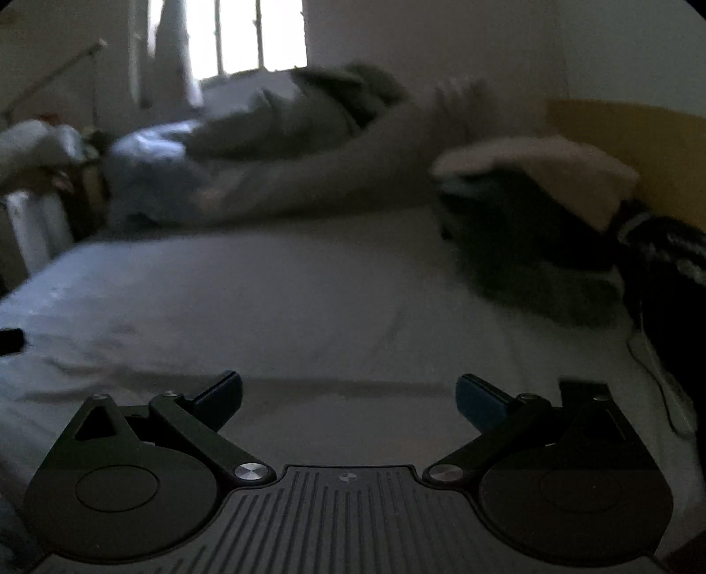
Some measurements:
- What's the camera's distance to the spot at [186, 146]?
a. 31 centimeters
b. 88 centimeters
c. 52 centimeters
d. 18 centimeters
- b.
- Tell me the distance between the spot at [515, 217] and the spot at [194, 32].
a. 352 centimeters
b. 172 centimeters
- b.
- How far does the camera sit from the spot at [464, 48]?
a. 110 centimeters
b. 195 centimeters
c. 611 centimeters
d. 345 centimeters
- a.
- Determine the distance from the spot at [381, 307] to the spot at [152, 262].
a. 106 centimeters
b. 15 centimeters
c. 55 centimeters
d. 29 centimeters
- c.
- What is the distance between the spot at [193, 339] and the spot at [186, 146], measured point to point?
a. 47 centimeters
b. 75 centimeters
- b.
